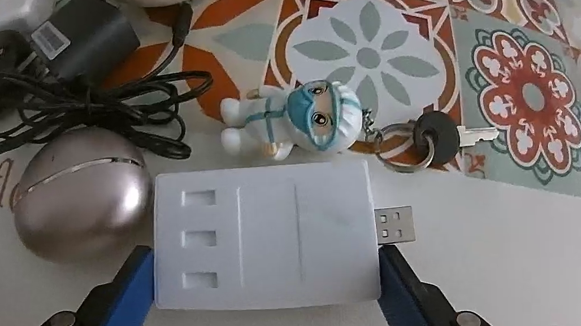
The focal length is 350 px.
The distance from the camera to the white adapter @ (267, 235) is 11.2 cm.
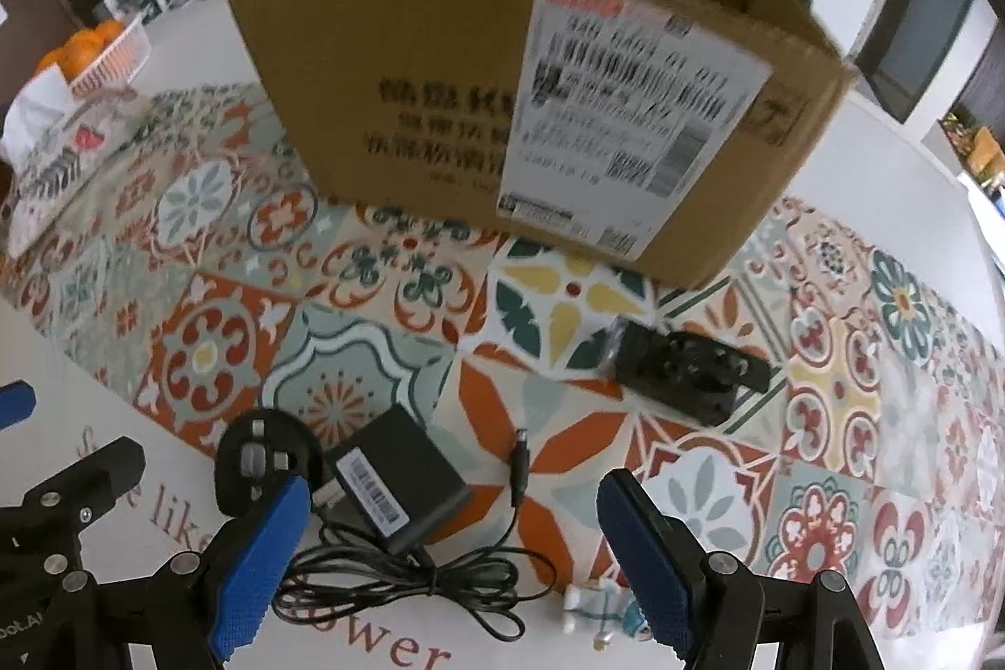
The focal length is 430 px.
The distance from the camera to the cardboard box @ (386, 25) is 11.8 cm.
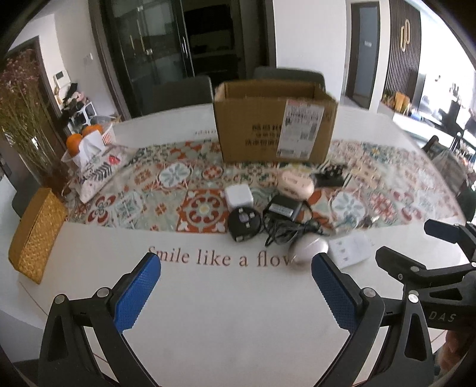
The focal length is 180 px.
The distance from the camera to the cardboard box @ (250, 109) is 29.7 cm.
